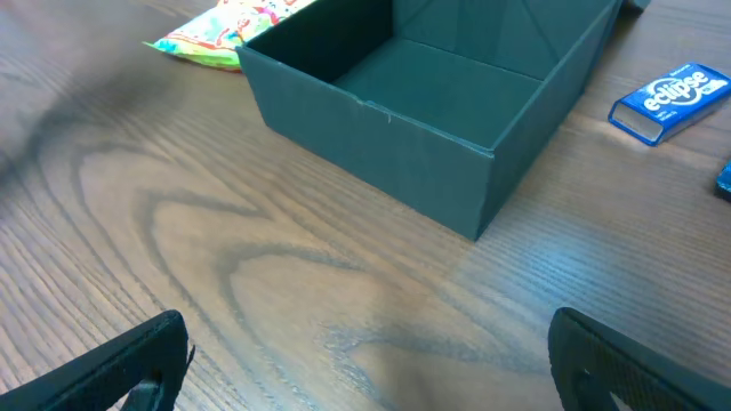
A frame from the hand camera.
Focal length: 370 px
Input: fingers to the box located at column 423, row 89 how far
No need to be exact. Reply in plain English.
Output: 278 millimetres in a straight line.
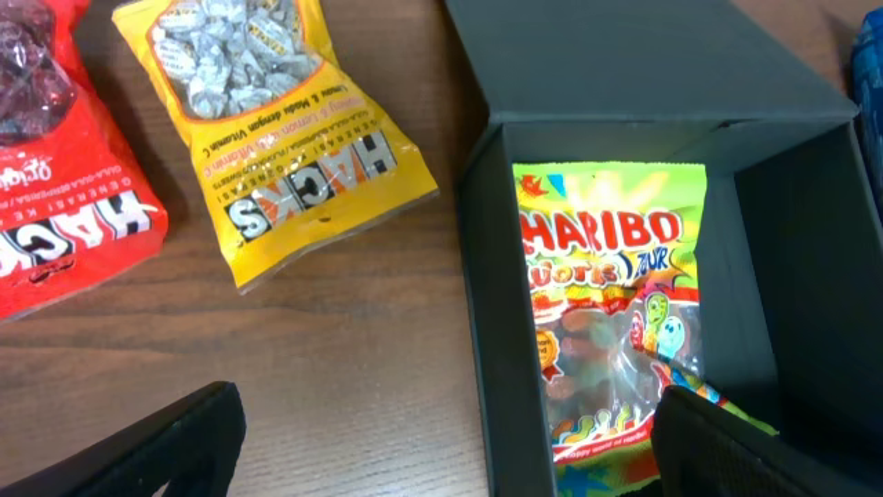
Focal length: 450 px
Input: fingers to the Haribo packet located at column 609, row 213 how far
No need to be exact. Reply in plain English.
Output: 194 millimetres in a straight line.
